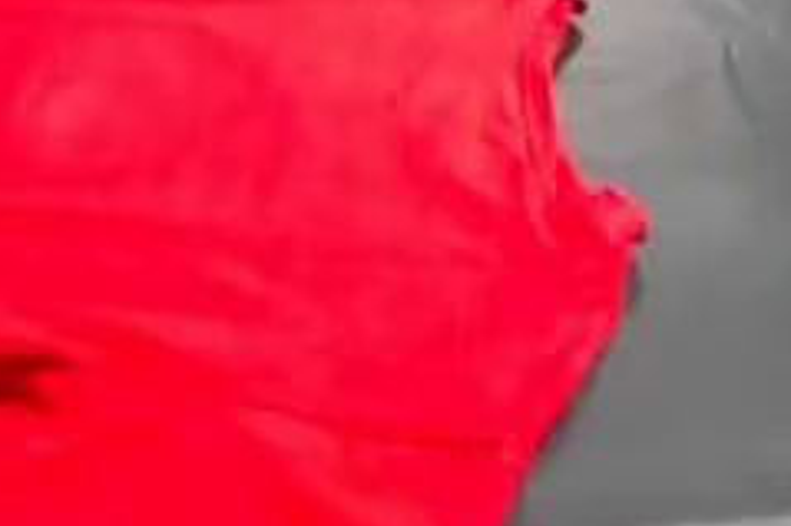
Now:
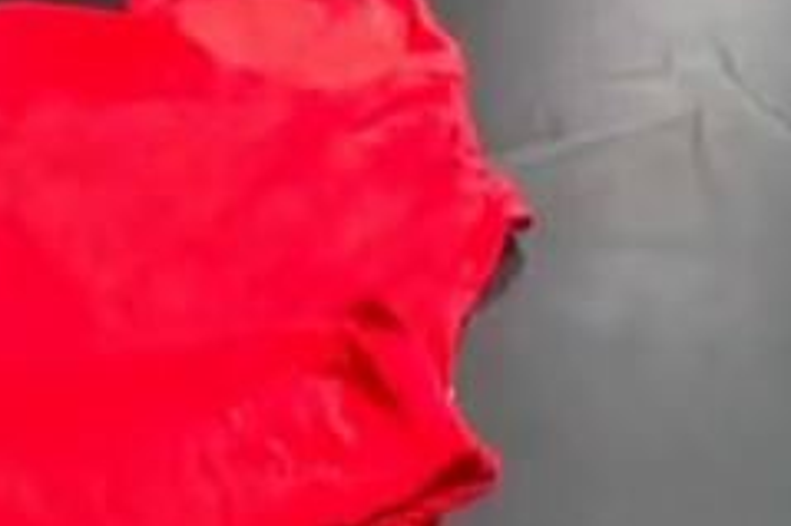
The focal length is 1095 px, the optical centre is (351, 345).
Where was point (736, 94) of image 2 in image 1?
[758, 21]
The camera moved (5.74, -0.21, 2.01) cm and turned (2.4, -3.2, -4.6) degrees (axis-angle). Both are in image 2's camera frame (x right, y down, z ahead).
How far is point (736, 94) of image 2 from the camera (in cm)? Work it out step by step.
Match in image 1: (758, 21)
Lens distortion: small
Corrected for the turn = (758, 21) rotated by (-2.4, 3.2, 4.6) degrees = (848, 100)
Disparity in x = 848 − 736 = 112 px
Pixels from centre = 848 − 351 = 497 px
Depth = (focal length × move right − pixels from centre × move ahead) ÷ disparity = (1095 × 5.74 − 497 × 2.01) ÷ 112 = (6285.3 − 998.97) ÷ 112 = 5286.33 ÷ 112 = 47.2 cm
